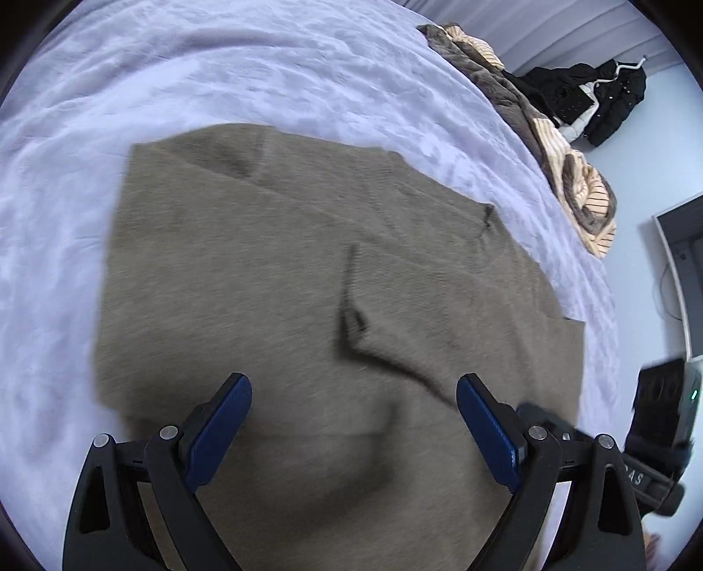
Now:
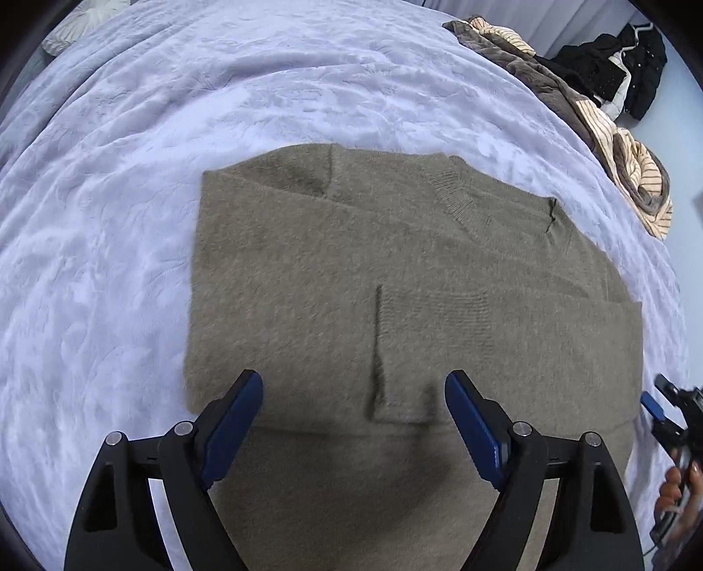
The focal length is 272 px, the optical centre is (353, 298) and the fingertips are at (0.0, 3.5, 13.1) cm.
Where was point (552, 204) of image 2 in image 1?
[488, 211]
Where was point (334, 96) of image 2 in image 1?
[282, 78]
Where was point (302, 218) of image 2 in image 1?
[222, 201]
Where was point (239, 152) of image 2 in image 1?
[173, 126]
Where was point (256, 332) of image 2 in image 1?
[163, 320]
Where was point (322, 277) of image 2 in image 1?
[234, 264]
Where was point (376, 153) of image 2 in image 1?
[309, 140]
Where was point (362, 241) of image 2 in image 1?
[281, 230]
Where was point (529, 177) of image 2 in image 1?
[469, 182]
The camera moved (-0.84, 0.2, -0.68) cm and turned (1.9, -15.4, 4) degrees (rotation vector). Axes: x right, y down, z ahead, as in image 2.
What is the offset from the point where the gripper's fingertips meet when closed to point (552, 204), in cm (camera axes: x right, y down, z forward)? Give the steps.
In image 1: (488, 211)
Lens distortion: too large to triangulate
Depth by eye ≈ 21.8 cm
Right of the camera ≈ 21.0 cm
Down from the camera ≈ -9.9 cm
Offset = (right, down, depth) − fingertips = (21.0, -9.9, 21.8) − (0.0, 3.5, 13.1) = (21.0, -13.4, 8.7) cm
Between the fingers? no
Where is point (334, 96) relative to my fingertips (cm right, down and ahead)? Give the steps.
In image 1: (282, 78)
Lens distortion: too large to triangulate
Depth by eye ≈ 20.8 cm
Right of the camera ≈ -1.9 cm
Down from the camera ≈ -19.3 cm
Offset = (right, down, depth) − fingertips = (-1.9, -19.3, 20.8) − (0.0, 3.5, 13.1) = (-1.9, -22.8, 7.7) cm
Between the fingers? no
